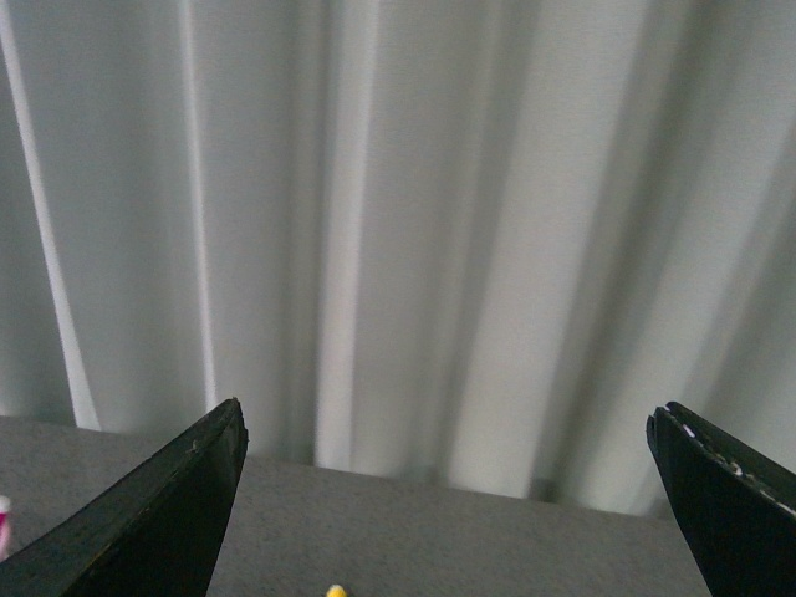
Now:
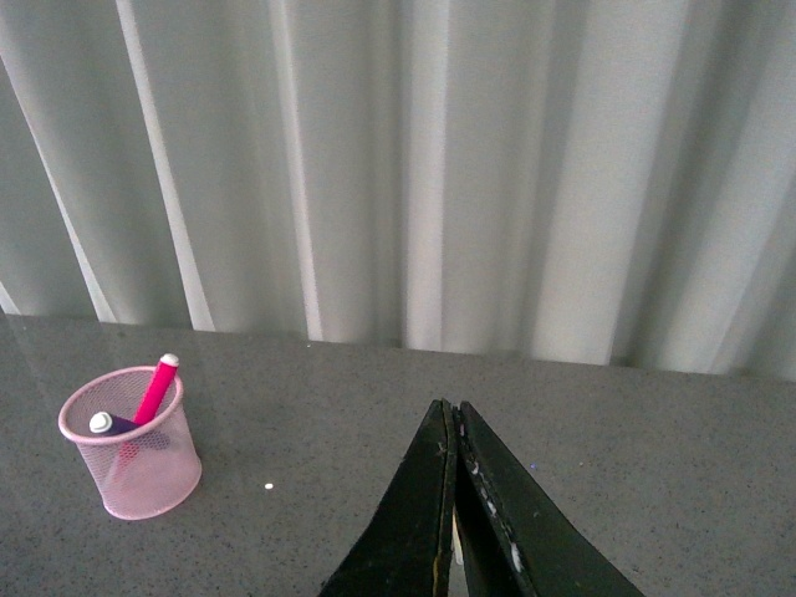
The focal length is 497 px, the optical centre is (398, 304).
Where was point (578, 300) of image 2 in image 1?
[497, 430]
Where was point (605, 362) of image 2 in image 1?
[523, 495]
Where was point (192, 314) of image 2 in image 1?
[75, 407]
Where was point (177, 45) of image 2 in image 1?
[78, 132]
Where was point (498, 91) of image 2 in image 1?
[419, 215]
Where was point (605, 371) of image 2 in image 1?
[521, 506]
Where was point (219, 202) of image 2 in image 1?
[116, 294]
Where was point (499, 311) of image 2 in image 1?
[415, 432]
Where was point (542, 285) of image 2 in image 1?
[461, 410]
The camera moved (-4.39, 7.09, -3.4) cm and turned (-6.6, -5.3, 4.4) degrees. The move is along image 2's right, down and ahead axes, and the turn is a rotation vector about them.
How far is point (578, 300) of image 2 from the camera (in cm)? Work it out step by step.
In image 1: (497, 430)
Lens distortion: small
Corrected for the turn = (497, 430) rotated by (6.6, 5.3, -4.4) degrees = (550, 363)
Disparity in y = 363 - 300 = 63 px
Pixels from centre = 363 - 304 = 59 px
Depth = (focal length * move down - pixels from centre * move ahead) / disparity = (497 * 7.09 - 59 * (-3.4)) / 63 = (3523.73 - (-200.6)) / 63 = 3724.33 / 63 = 59.1 cm
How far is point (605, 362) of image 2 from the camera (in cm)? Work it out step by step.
In image 1: (523, 495)
Lens distortion: small
Corrected for the turn = (523, 495) rotated by (6.6, 5.3, -4.4) degrees = (580, 425)
Disparity in y = 425 - 362 = 63 px
Pixels from centre = 425 - 304 = 121 px
Depth = (focal length * move down - pixels from centre * move ahead) / disparity = (497 * 7.09 - 121 * (-3.4)) / 63 = (3523.73 - (-411.4)) / 63 = 3935.13 / 63 = 62.5 cm
